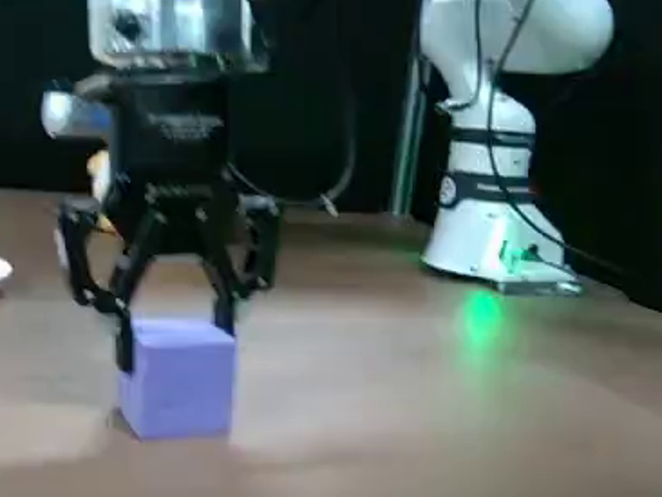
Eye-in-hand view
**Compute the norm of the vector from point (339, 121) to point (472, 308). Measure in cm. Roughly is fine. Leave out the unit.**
88

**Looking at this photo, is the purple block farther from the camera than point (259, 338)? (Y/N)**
N

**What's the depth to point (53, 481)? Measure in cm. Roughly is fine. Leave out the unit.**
35

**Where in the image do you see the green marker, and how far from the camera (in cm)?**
can't see any green marker

